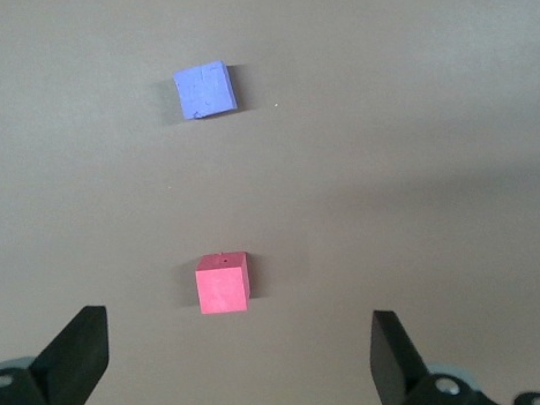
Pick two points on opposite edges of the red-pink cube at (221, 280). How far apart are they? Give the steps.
Actual size ≈ 8.0 cm
Endpoints: (220, 253), (224, 313)
Size in the image = sqrt((224 - 220)^2 + (313 - 253)^2) = 60 px
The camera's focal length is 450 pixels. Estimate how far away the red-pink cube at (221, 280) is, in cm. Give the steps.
Distance from the camera = focal length * actual size / size in the image = 450 * 8.0 / 60 = 60.0 cm
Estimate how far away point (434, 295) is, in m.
0.628
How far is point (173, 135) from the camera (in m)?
0.606
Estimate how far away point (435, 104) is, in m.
0.594
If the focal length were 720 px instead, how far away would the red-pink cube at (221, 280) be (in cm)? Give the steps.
Distance from the camera = focal length * actual size / size in the image = 720 * 8.0 / 60 = 96.0 cm
